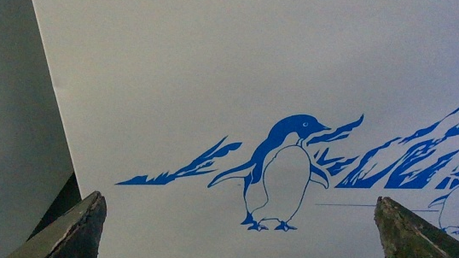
**Question:** How far must the end effector move forward until its tips are level with the penguin @ (279, 173)? Use cm. Digits only.
**Answer:** 16.0

**Question:** Does the end effector have to travel left to line up with the penguin @ (279, 173)? True or false?
**Answer:** False

